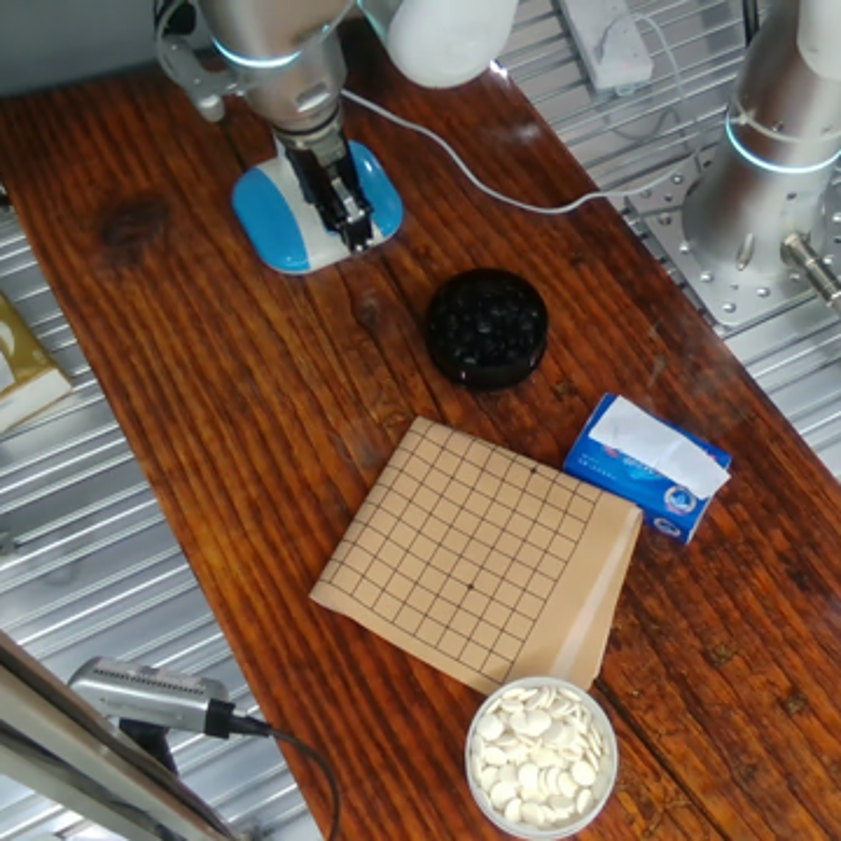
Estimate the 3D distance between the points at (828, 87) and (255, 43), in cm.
50.5
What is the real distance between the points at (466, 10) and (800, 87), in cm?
36.5
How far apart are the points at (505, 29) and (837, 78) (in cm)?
33.9
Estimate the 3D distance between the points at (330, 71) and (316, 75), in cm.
1.8
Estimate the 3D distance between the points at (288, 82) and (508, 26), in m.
0.204
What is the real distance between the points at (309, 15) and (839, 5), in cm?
43.1
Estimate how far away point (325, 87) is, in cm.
92.4
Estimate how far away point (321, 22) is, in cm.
87.4
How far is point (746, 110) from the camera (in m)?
1.050
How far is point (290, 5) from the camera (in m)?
0.828
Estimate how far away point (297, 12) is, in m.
0.841
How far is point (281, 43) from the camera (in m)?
0.856
